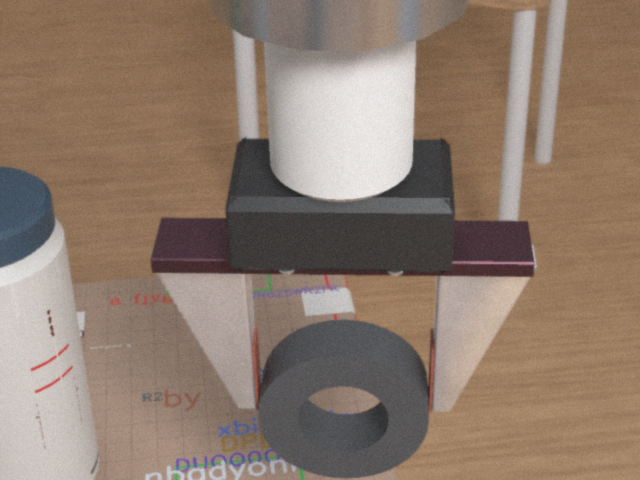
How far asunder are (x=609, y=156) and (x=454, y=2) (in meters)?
1.821

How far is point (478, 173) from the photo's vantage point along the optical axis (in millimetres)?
2045

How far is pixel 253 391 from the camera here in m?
0.432

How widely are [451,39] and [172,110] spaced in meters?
0.608

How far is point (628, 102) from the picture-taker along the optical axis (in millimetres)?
2246

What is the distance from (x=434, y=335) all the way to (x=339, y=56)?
12.1cm

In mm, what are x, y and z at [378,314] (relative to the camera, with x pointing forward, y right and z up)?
(1730, 82, -105)

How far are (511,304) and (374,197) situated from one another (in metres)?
0.067

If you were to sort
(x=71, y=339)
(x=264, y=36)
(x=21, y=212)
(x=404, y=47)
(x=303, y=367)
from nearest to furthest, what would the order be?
(x=264, y=36) → (x=404, y=47) → (x=303, y=367) → (x=21, y=212) → (x=71, y=339)

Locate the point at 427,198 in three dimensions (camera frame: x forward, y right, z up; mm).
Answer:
(367, 32, 12)

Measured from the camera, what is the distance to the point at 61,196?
2.006m

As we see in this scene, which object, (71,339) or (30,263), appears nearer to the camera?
(30,263)

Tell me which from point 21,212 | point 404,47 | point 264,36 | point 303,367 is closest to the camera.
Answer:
point 264,36

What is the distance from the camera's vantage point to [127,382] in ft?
1.965

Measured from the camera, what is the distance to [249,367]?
16.71 inches

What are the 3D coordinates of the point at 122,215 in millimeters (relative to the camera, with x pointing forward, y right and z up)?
(1955, -314, 39)

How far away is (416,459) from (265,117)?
905 mm

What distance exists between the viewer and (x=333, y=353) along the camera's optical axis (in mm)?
416

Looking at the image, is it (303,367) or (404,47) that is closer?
(404,47)

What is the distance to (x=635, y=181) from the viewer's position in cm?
201.6

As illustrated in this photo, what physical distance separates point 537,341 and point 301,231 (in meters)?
1.344

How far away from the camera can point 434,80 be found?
2333 millimetres
